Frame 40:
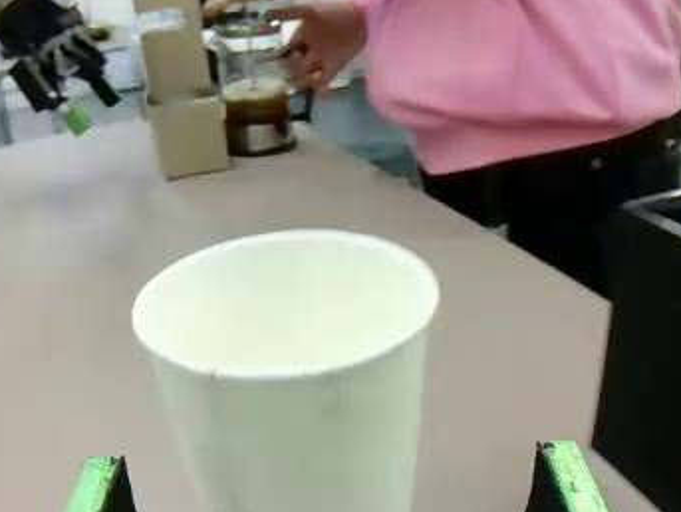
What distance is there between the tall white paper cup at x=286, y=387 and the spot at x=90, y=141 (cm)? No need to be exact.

about 98 cm

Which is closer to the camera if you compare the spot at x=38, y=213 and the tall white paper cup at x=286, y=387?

the tall white paper cup at x=286, y=387

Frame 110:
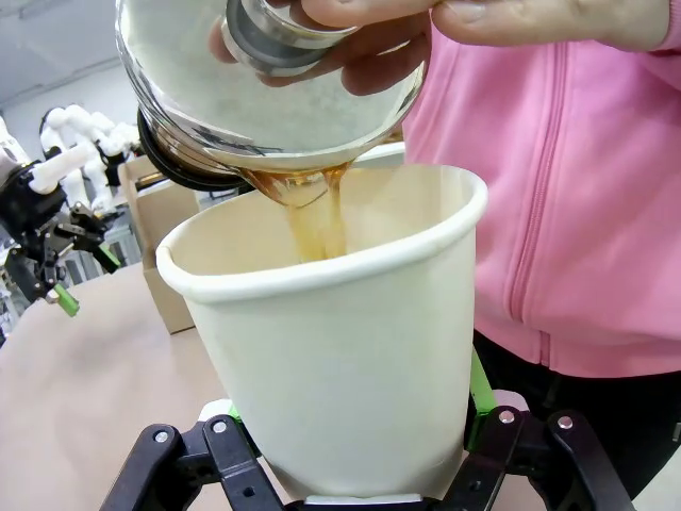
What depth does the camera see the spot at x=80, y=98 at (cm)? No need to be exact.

about 463 cm

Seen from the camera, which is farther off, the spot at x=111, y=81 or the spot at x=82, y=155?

the spot at x=111, y=81

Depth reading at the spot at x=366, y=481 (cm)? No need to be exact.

about 9 cm

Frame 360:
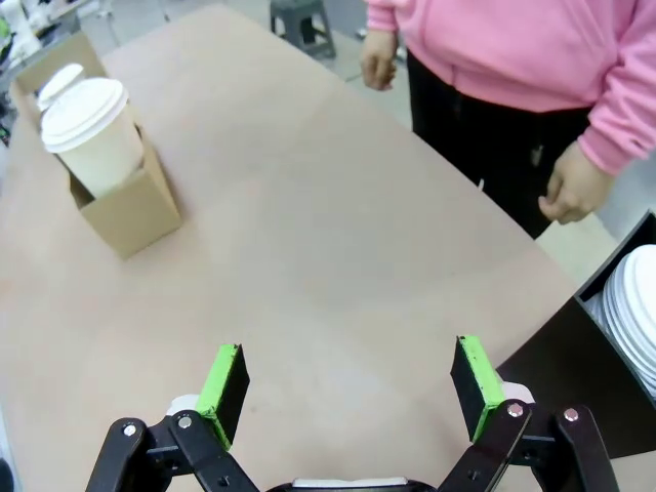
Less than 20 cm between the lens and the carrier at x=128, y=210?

no

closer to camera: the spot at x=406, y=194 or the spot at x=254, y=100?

the spot at x=406, y=194

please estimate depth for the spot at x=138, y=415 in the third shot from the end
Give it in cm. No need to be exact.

about 42 cm

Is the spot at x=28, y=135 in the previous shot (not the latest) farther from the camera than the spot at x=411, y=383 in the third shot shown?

yes

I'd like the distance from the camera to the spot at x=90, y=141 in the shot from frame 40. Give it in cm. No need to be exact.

about 105 cm

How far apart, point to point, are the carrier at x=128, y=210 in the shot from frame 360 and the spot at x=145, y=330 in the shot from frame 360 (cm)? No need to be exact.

about 12 cm

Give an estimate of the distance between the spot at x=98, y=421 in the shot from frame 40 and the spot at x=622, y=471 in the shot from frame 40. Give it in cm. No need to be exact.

about 30 cm

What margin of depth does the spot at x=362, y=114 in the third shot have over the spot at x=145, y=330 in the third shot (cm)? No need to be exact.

about 13 cm

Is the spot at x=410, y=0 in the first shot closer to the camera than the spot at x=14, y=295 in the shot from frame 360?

no

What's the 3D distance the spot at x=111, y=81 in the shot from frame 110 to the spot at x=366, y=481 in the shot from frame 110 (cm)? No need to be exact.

about 653 cm

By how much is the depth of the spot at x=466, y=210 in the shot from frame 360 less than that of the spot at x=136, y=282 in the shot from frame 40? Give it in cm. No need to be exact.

23 cm

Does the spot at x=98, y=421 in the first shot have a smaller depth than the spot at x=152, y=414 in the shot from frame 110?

no

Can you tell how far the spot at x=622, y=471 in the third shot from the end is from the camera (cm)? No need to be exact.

about 35 cm

